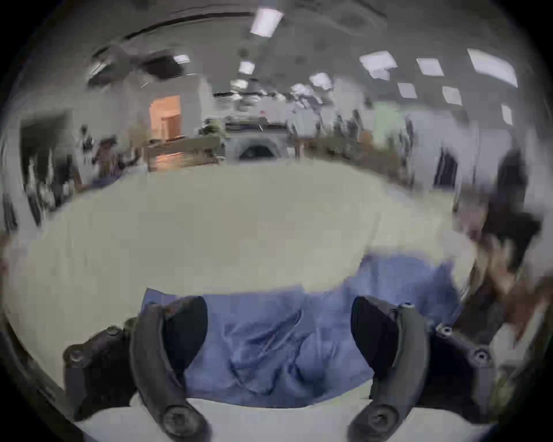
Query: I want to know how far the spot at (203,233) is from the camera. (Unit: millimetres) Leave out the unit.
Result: 304
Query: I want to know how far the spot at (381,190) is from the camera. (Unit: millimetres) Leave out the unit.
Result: 845
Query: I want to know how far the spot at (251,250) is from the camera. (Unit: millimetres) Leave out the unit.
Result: 286
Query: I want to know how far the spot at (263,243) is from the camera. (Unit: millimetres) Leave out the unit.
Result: 308
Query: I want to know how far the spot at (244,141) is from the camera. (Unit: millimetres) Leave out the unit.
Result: 1316
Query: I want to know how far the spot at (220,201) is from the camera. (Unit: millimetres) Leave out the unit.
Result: 433
